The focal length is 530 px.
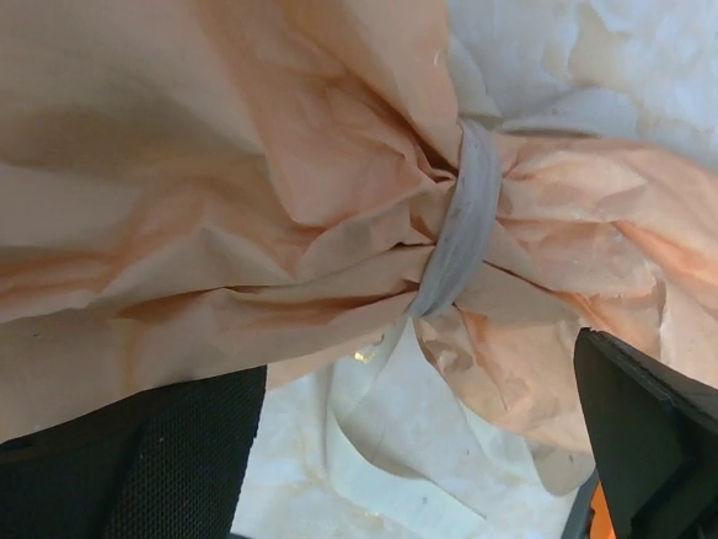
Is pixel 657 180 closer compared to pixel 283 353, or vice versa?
pixel 283 353

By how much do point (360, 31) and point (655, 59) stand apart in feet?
0.502

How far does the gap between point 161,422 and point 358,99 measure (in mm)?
89

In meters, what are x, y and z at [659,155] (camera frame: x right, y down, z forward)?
(0.104, -0.039, 0.171)

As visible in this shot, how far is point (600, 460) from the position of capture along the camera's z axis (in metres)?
0.122

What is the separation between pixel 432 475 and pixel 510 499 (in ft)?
0.192

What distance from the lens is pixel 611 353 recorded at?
118mm

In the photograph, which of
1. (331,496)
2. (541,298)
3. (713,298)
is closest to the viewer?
(541,298)

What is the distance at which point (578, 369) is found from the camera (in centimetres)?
14.1

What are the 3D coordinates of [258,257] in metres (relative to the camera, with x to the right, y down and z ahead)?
(-0.022, -0.003, 0.125)

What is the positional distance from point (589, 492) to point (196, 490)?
0.256 m

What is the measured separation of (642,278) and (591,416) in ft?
0.190

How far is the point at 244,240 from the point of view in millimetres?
126

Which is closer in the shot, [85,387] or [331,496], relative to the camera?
[85,387]

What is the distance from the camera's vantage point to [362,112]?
138 mm

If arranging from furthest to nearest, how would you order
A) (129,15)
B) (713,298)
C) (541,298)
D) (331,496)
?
(331,496), (713,298), (541,298), (129,15)

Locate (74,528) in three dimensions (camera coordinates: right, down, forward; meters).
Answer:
(-0.036, 0.033, 0.071)

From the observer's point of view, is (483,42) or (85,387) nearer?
(85,387)

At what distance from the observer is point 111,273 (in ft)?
0.421

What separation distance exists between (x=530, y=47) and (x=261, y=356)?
5.80 inches

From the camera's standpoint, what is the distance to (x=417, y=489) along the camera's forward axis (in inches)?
9.73

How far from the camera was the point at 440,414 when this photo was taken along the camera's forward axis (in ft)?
0.776

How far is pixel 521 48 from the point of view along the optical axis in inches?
7.42
